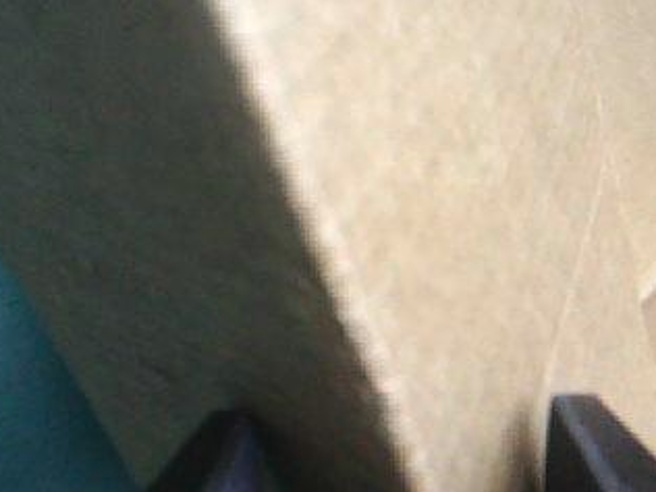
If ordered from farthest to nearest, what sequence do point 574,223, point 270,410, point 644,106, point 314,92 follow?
1. point 644,106
2. point 574,223
3. point 270,410
4. point 314,92

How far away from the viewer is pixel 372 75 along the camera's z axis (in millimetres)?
99

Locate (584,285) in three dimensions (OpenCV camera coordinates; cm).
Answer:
(3.8, 0.6, 14.9)

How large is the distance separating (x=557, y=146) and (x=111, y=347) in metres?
0.069

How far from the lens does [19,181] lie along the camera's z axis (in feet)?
0.442

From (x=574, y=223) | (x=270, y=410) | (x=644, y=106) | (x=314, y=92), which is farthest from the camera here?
(x=644, y=106)

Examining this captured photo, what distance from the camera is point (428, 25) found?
0.360 feet

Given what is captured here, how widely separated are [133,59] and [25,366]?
0.199 m

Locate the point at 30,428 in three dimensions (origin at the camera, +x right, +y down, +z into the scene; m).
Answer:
(-0.077, 0.047, 0.274)

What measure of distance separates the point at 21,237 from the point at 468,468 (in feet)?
0.240

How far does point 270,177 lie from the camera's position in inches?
3.49

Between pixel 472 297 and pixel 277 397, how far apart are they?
24mm

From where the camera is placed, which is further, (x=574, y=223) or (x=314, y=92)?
(x=574, y=223)

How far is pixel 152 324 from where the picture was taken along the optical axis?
0.428ft

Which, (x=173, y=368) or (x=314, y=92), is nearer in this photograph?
(x=314, y=92)

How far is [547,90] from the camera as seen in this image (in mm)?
140

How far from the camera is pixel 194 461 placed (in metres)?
0.102

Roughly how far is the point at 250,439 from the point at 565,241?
0.188 feet

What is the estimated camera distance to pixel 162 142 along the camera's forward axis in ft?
0.320

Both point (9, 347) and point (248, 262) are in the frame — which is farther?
point (9, 347)

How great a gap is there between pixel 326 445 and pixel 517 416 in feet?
0.086

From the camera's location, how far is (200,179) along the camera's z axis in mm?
97

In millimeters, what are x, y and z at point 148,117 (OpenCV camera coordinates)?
(-17, -12, 97)
